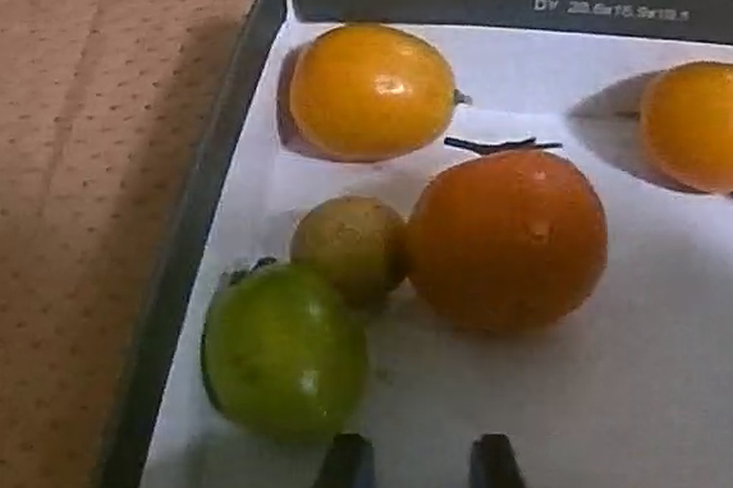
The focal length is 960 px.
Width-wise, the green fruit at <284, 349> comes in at 1.2 inches.
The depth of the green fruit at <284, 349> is 6.7 inches.
